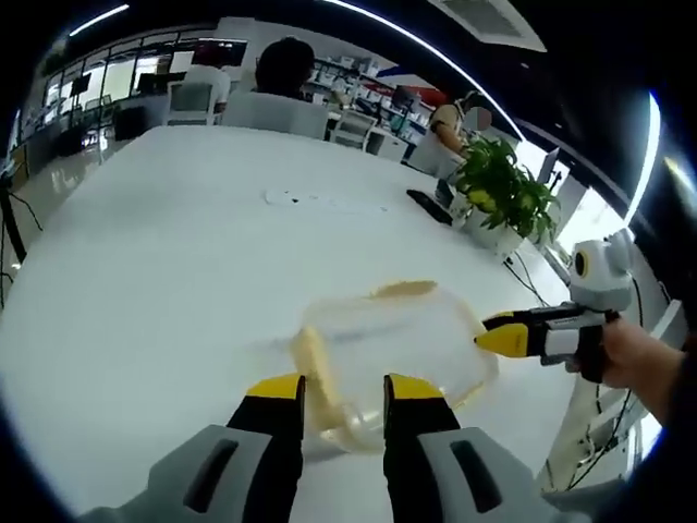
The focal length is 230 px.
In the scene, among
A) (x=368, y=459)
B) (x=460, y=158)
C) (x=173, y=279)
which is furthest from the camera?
(x=460, y=158)

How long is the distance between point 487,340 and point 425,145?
1.550 meters

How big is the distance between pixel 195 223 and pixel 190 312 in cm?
14.0

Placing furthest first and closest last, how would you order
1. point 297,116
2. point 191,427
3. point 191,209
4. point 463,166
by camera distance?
point 297,116, point 463,166, point 191,209, point 191,427

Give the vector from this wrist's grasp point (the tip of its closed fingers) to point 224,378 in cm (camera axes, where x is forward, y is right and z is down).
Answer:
(2.5, -9.2, 3.5)

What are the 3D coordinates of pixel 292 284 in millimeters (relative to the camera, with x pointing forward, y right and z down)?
(249, -57, 16)

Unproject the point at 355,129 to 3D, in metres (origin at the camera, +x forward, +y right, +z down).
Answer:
(2.622, 0.148, -1.858)

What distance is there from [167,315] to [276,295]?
0.115 meters

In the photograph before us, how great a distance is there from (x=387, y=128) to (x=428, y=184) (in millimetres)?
3816

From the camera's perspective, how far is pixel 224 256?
0.783ft

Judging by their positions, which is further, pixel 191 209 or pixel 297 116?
pixel 297 116

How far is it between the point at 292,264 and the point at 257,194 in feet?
0.569

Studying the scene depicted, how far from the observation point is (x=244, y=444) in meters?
0.047

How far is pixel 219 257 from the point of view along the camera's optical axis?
0.234 metres

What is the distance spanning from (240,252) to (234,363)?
0.137m

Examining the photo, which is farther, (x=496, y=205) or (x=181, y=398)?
(x=496, y=205)

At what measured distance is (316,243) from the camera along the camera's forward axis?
31.7 centimetres

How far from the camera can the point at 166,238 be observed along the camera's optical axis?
0.719 feet

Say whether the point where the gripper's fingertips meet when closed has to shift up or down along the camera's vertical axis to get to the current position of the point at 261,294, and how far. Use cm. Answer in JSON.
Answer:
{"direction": "up", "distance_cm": 2.6}

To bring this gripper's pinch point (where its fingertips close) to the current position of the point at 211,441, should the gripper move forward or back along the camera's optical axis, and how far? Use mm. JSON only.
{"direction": "back", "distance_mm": 81}

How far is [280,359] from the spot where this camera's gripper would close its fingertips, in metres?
0.082

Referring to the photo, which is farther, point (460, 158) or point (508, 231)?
point (460, 158)

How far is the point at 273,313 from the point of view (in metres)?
0.213

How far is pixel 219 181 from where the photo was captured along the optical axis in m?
0.351

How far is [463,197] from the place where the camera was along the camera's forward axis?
0.656 meters

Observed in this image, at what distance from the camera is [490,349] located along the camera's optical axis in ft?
0.526

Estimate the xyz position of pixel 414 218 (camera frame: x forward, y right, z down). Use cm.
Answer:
(53.6, 17.1, -12.7)
